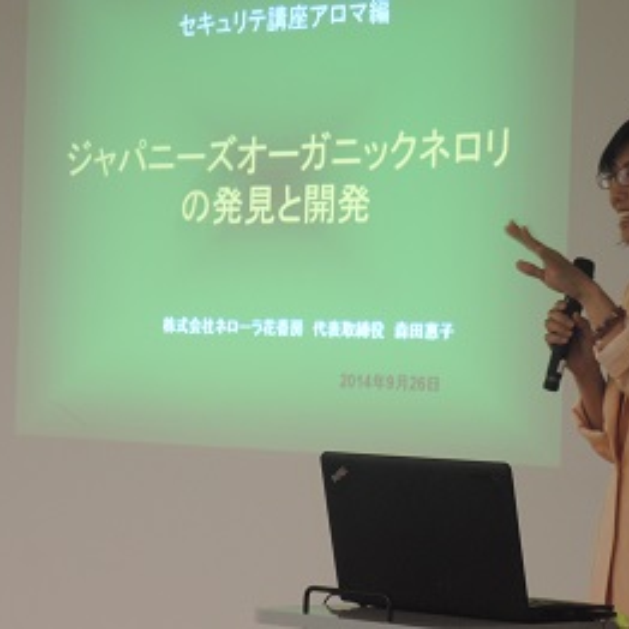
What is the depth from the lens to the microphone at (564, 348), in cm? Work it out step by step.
Edge pixels: (586, 257), (551, 392)
Physical span parallel to the image plane ~ 22.8 cm
Apparent span = sqrt((586 - 551)**2 + (392 - 257)**2) = 139 px
Focal length ~ 2540 px
Depth = focal length * physical span / apparent span = 2540 * 22.8 / 139 = 416.6 cm
